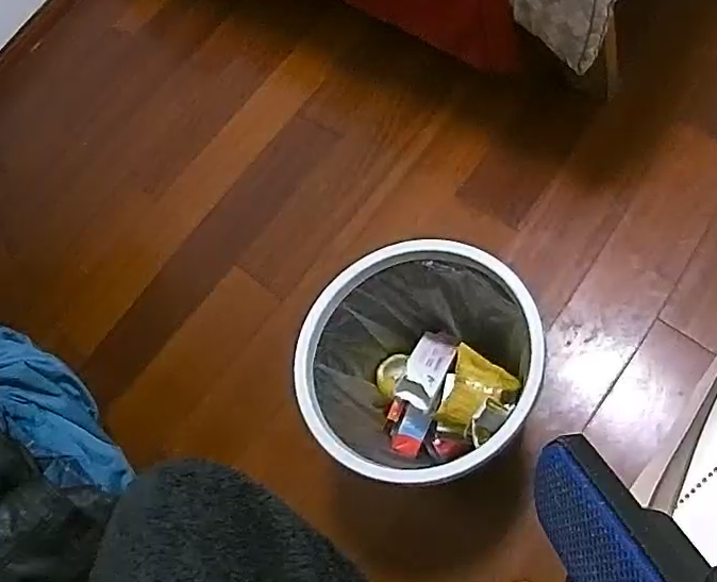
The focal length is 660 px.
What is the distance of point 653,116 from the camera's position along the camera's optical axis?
3.070ft

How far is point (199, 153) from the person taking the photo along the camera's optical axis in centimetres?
120.8

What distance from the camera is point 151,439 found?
98.6cm

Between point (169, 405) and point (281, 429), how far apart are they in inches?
7.95

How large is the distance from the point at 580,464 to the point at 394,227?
911mm

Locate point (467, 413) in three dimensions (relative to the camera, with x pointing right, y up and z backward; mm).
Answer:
(117, -129, -684)

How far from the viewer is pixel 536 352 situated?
585 millimetres

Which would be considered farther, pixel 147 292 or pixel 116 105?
pixel 116 105

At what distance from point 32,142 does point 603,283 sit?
1.295m

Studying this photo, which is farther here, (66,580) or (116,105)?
(116,105)

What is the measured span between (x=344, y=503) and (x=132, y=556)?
0.459 meters

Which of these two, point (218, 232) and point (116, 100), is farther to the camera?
point (116, 100)

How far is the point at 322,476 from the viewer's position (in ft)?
2.897

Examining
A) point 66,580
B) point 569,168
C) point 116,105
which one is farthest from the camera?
point 116,105

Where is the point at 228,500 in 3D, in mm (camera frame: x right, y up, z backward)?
(-97, -163, -483)

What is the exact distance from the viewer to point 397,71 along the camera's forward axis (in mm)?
1132

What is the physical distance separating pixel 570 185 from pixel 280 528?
67.7 cm

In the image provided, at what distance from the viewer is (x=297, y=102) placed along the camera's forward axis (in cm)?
118.2

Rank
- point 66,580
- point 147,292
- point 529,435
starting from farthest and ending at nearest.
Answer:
1. point 147,292
2. point 529,435
3. point 66,580

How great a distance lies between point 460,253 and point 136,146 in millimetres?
875

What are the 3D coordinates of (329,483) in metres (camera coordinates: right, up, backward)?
(-0.035, -0.264, -0.874)

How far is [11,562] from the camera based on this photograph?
0.619m

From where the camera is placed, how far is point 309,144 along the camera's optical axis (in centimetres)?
113.1
